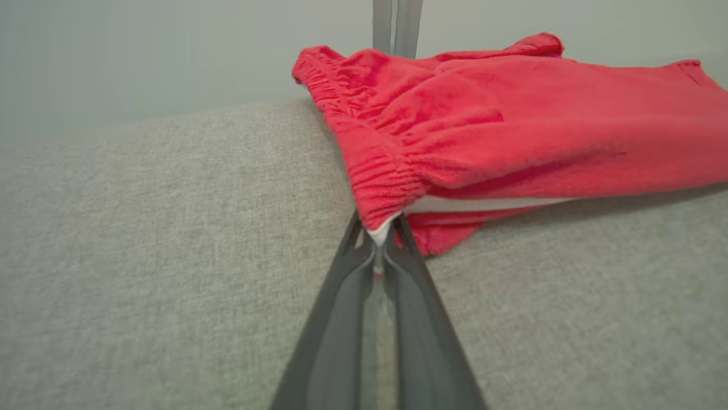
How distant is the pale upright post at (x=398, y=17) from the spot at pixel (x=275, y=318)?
~49 centimetres
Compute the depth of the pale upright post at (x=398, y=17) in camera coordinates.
~45 centimetres
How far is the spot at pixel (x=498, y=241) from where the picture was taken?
~12 centimetres
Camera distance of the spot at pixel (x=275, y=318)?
~10 centimetres
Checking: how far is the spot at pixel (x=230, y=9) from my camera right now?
~39 centimetres
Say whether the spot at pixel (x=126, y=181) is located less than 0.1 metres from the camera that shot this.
No
